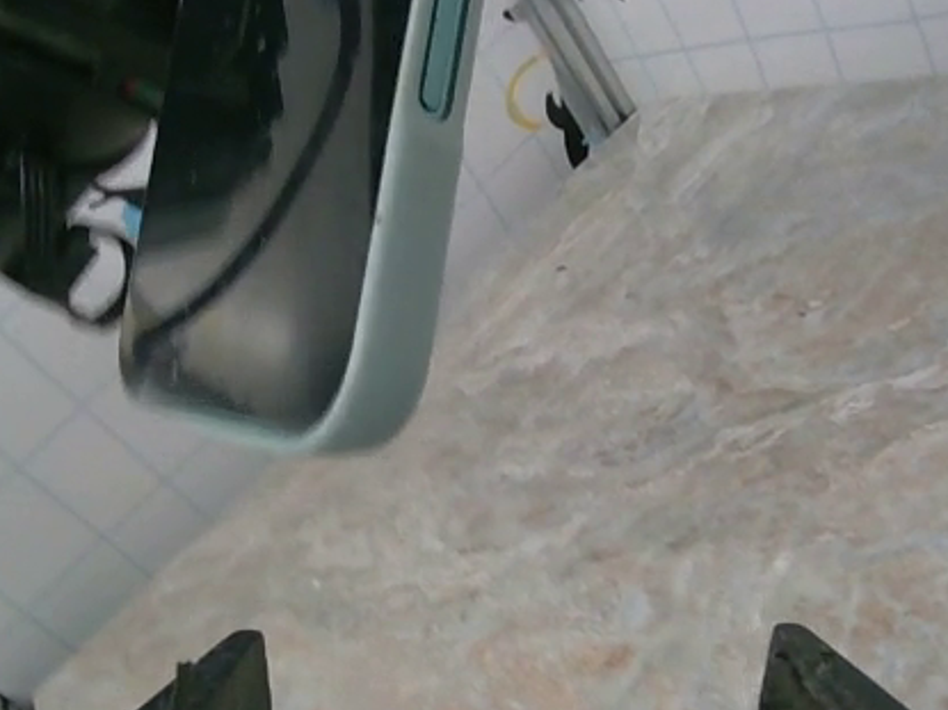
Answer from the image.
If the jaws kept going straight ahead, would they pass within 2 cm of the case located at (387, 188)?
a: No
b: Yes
a: No

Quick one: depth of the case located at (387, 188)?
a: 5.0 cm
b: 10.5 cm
b: 10.5 cm

